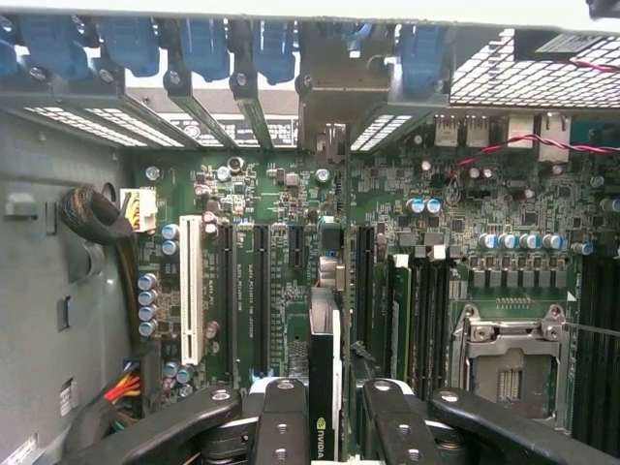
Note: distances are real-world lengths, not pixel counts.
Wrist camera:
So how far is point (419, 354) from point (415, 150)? 12.4 centimeters
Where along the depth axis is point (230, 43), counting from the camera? 10.7 centimeters
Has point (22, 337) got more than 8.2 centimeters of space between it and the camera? yes
